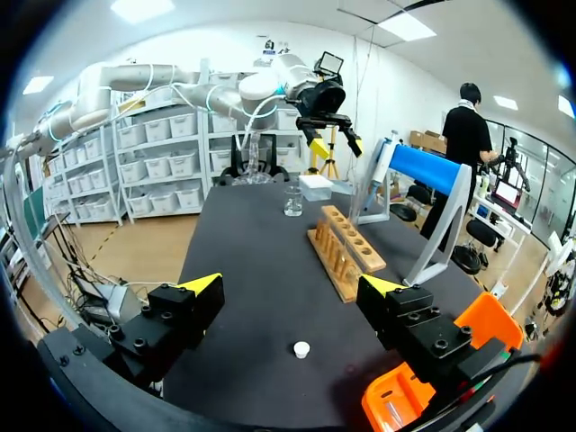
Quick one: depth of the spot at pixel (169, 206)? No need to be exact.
1.85 m
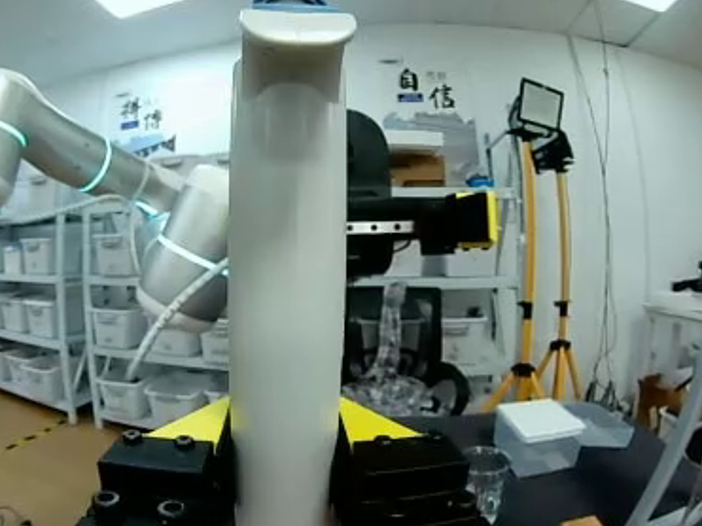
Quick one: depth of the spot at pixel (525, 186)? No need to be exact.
1.70 m
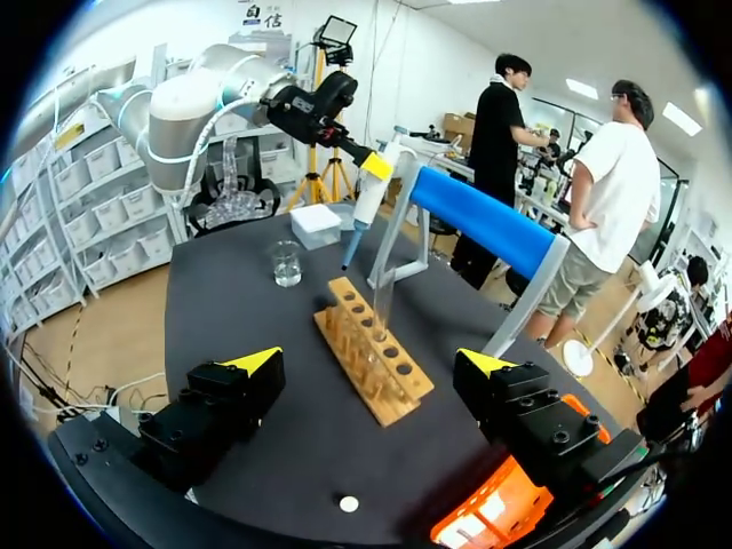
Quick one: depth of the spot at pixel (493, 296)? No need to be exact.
1.69 m
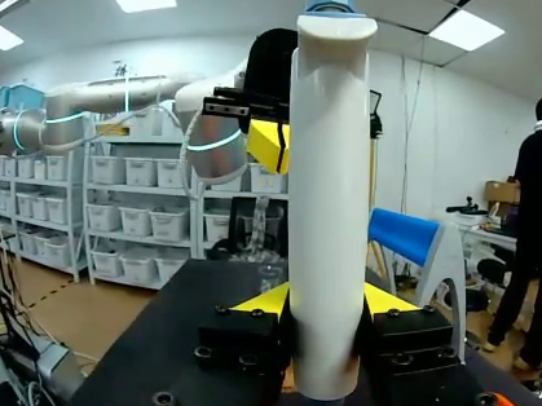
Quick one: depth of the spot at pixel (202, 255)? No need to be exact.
2.18 m
